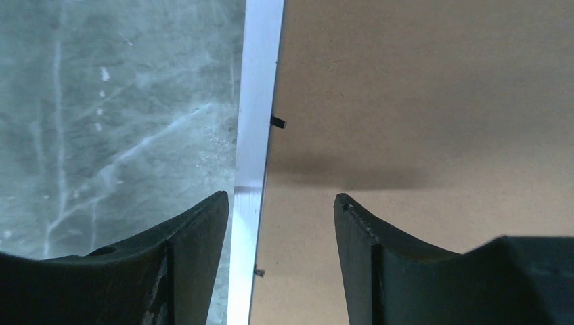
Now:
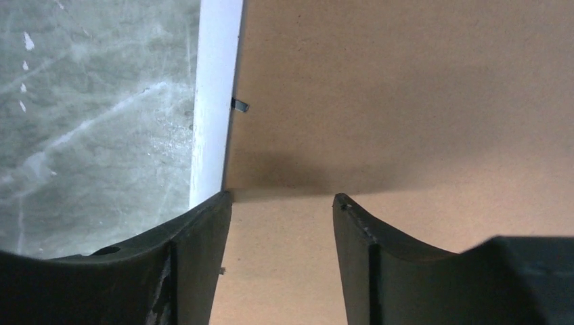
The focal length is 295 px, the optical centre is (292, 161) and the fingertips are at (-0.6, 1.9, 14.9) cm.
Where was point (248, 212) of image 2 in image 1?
[285, 220]
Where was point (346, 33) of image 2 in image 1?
[375, 53]
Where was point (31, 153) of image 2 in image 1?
[103, 165]
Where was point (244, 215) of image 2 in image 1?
[282, 222]
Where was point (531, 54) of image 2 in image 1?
[569, 63]
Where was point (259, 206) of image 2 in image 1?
[296, 213]
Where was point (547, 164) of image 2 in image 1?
out of view
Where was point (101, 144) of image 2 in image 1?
[158, 157]
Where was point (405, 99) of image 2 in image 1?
[435, 112]
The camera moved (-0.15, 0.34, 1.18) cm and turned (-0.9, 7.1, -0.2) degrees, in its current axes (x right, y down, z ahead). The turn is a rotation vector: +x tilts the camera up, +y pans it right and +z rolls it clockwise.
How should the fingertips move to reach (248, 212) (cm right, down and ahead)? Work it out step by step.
Match in image 1: (285, 220)
Lens distortion: small
Without the rotation = (285, 220) rotated by (0.9, -7.1, 0.2) degrees = (248, 216)
Parallax in y = 216 − 212 = 4 px, too small to triangulate
Depth by eye ≈ 16.1 cm
Right of the camera = (x − centre x) × depth ÷ focal length = (248 − 292) × 16.1 ÷ 295 = -2.4 cm
Down from the camera = (y − centre y) × depth ÷ focal length = (212 − 161) × 16.1 ÷ 295 = 2.8 cm
Offset = (right, down, depth) − fingertips = (-2.4, 2.8, 16.1) − (-0.6, 1.9, 14.9) = (-1.8, 0.9, 1.2) cm
Between the fingers? maybe
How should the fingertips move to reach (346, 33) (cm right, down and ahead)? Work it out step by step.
Match in image 1: (375, 53)
Lens distortion: small
Without the rotation = (375, 53) rotated by (0.9, -7.1, 0.2) degrees = (337, 51)
Parallax in y = 51 − 33 = 18 px
Pixels from centre = 51 − 161 = -110 px
Depth = (focal length × move down − pixels from centre × move ahead) ÷ parallax = (295 × 0.34 − (-110) × 1.18) ÷ 18 = (100.3 − (-129.8)) ÷ 18 = 230.1 ÷ 18 = 12.8 cm
Right of the camera = (x − centre x) × depth ÷ focal length = (346 − 292) × 12.8 ÷ 295 = 2.3 cm
Down from the camera = (y − centre y) × depth ÷ focal length = (33 − 161) × 12.8 ÷ 295 = -5.6 cm
Offset = (right, down, depth) − fingertips = (2.3, -5.6, 12.8) − (-0.6, 1.9, 14.9) = (2.9, -7.5, -2.1) cm
Between the fingers? no
